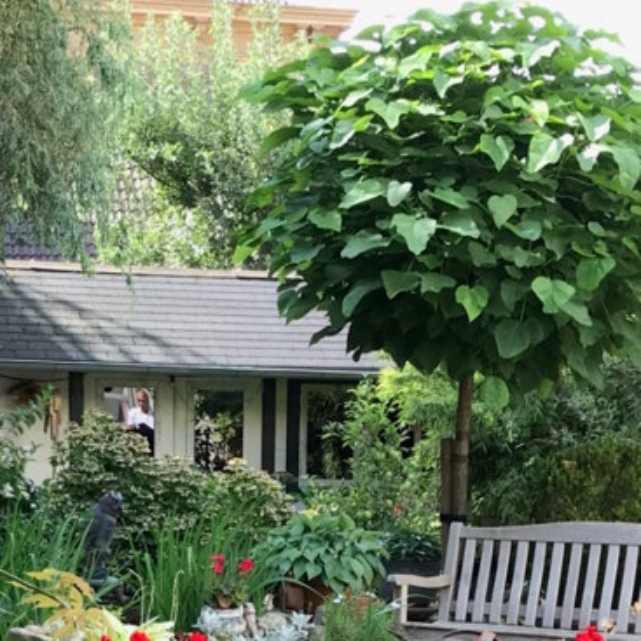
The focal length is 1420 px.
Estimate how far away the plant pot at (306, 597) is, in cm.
667.6
